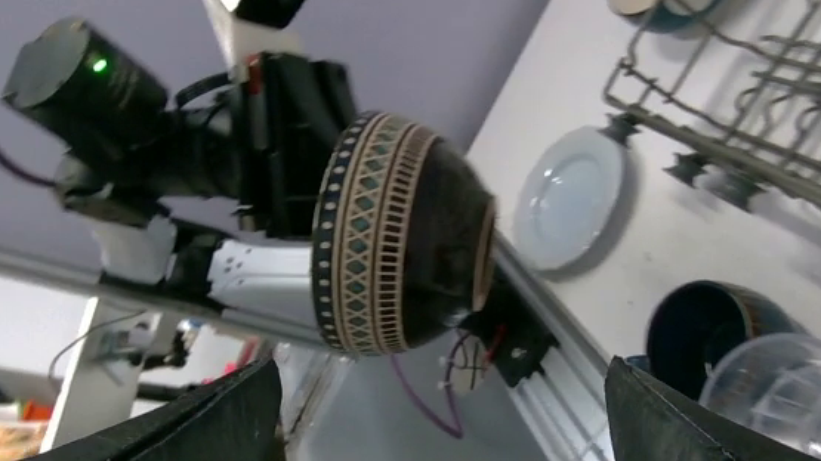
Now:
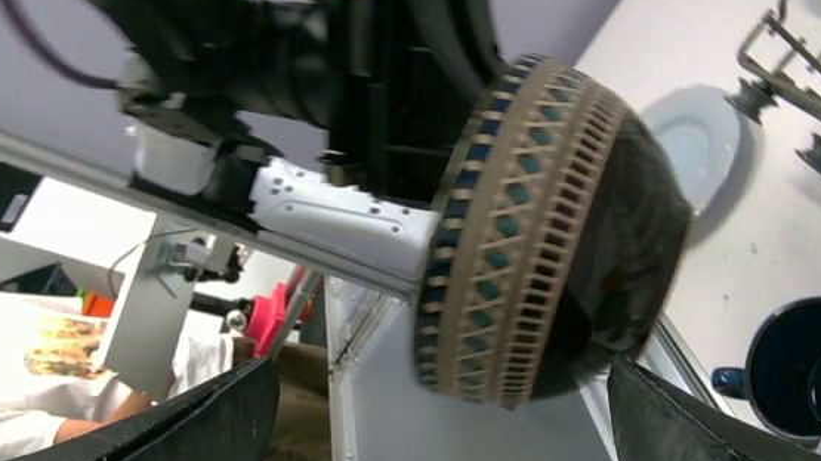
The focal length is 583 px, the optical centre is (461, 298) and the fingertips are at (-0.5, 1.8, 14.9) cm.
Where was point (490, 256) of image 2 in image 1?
[353, 245]
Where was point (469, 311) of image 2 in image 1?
[347, 283]
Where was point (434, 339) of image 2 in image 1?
[329, 305]
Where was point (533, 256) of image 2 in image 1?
[380, 240]
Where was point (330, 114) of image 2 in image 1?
[240, 183]
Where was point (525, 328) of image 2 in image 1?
[386, 289]
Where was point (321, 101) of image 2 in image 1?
[232, 176]
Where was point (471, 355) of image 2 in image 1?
[355, 314]
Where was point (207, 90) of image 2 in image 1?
[135, 180]
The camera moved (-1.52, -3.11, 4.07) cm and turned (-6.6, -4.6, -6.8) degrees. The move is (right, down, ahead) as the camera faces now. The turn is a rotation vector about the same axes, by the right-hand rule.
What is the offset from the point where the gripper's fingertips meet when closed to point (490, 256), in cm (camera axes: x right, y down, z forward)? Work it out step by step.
In image 1: (353, 245)
Lens distortion: small
Without the rotation = (353, 245) rotated by (6.6, 4.6, 6.8) degrees = (410, 168)
Parallax in y = 168 − 256 = -88 px
Pixels from centre = 168 − 298 = -130 px
Depth = (focal length × move down − pixels from centre × move ahead) ÷ parallax = (583 × (-3.11) − (-130) × 4.07) ÷ (-88) = (-1813.13 − (-529.1)) ÷ (-88) = -1284.03 ÷ (-88) = 14.6 cm
Right of the camera = (x − centre x) × depth ÷ focal length = (490 − 461) × 14.6 ÷ 583 = 0.7 cm
Down from the camera = (y − centre y) × depth ÷ focal length = (256 − 298) × 14.6 ÷ 583 = -1.1 cm
From the fingertips = (right, down, depth) − fingertips = (0.7, -1.1, 14.6) − (-0.5, 1.8, 14.9) = (1.2, -2.9, -0.3) cm
Is that point where the fingertips would close? no
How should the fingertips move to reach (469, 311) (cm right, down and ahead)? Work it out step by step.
In image 1: (347, 283)
Lens distortion: small
Without the rotation = (347, 283) rotated by (6.6, 4.6, 6.8) degrees = (400, 205)
Parallax in y = 205 − 311 = -106 px
Pixels from centre = 205 − 298 = -93 px
Depth = (focal length × move down − pixels from centre × move ahead) ÷ parallax = (583 × (-3.11) − (-93) × 4.07) ÷ (-106) = (-1813.13 − (-378.51)) ÷ (-106) = -1434.62 ÷ (-106) = 13.5 cm
Right of the camera = (x − centre x) × depth ÷ focal length = (469 − 461) × 13.5 ÷ 583 = 0.2 cm
Down from the camera = (y − centre y) × depth ÷ focal length = (311 − 298) × 13.5 ÷ 583 = 0.3 cm
From the fingertips = (right, down, depth) − fingertips = (0.2, 0.3, 13.5) − (-0.5, 1.8, 14.9) = (0.7, -1.5, -1.4) cm
Is that point where the fingertips would close? no
